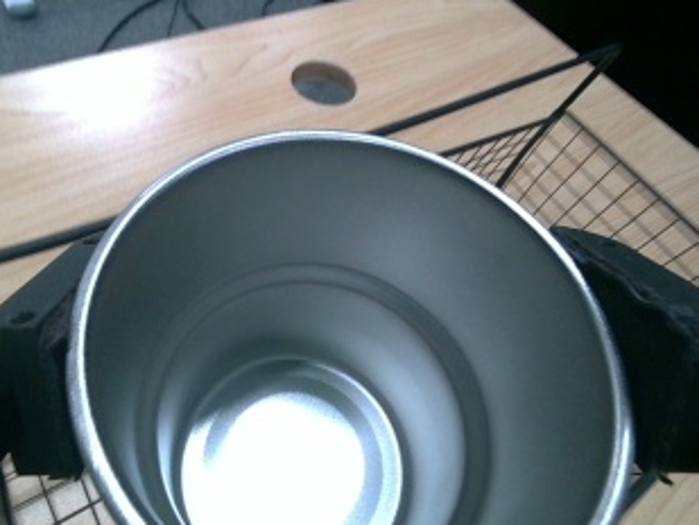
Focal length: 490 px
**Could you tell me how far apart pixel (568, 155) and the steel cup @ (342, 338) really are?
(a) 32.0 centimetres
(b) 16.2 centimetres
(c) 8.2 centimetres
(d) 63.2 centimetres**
a

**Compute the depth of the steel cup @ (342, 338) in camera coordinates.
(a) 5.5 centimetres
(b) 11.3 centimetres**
b

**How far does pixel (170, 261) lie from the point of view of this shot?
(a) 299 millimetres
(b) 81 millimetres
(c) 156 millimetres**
b

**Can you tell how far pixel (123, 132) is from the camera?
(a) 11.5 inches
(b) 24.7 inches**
a

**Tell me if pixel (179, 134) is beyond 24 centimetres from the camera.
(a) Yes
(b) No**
a

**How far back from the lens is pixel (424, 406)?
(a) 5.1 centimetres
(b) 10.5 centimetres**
b

